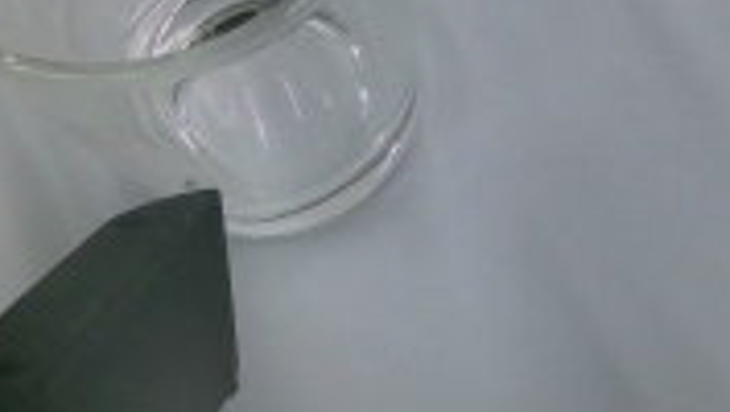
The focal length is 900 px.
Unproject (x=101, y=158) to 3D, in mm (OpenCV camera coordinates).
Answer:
(-57, -11, 210)

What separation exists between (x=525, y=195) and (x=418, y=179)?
0.078 feet

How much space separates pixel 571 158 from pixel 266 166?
2.64 inches

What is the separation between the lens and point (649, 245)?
7.23 inches

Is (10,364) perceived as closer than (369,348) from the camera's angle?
Yes

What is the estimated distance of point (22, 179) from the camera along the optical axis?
0.21 m

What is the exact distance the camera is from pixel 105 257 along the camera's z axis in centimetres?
8.7

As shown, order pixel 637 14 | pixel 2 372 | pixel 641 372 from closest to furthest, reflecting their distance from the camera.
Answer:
pixel 2 372 → pixel 641 372 → pixel 637 14

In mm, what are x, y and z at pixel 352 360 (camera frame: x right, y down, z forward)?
(-2, 31, 186)

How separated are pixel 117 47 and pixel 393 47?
65 millimetres

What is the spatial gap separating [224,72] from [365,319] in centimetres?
6.7

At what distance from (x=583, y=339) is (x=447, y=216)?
3.9cm

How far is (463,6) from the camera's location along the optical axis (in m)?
0.21

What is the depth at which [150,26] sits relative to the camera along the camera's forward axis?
220mm

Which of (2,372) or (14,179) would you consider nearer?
(2,372)

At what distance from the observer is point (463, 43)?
20.6 centimetres

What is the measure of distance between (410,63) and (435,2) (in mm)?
17

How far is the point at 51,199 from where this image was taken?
0.21 m

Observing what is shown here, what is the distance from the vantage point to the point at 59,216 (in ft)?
0.68

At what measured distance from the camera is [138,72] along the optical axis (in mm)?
210

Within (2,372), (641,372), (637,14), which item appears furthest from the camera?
(637,14)

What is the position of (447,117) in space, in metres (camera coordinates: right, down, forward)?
(0.019, -0.020, 0.200)

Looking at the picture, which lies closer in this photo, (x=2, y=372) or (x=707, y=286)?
(x=2, y=372)
